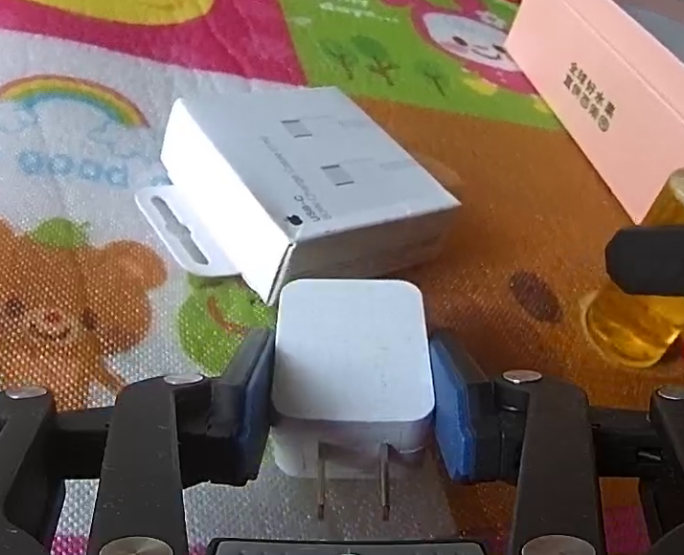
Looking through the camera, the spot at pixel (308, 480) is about 14.6cm away.
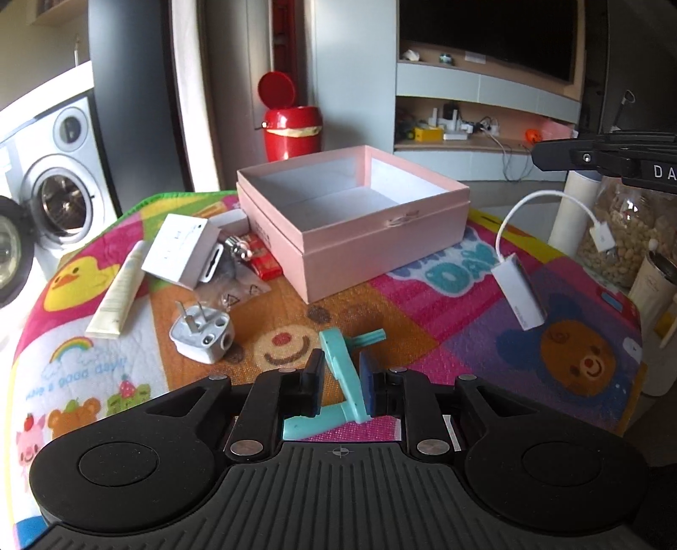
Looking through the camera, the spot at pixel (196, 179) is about 113.3cm away.
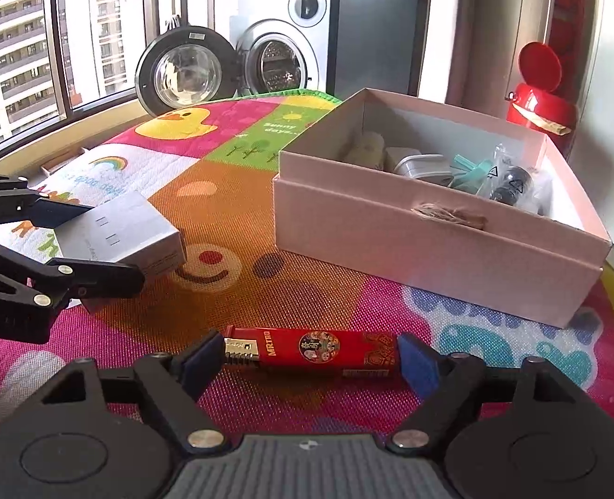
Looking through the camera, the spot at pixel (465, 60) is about 104.2cm away.
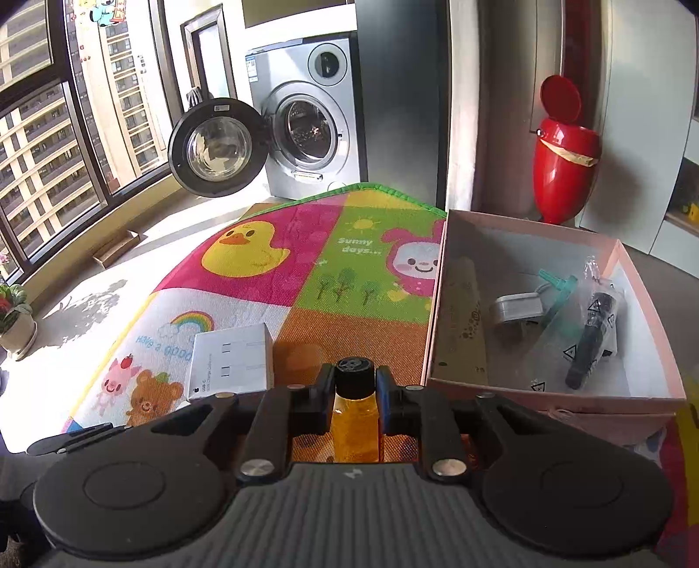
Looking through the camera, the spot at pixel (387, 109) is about 107.1cm away.
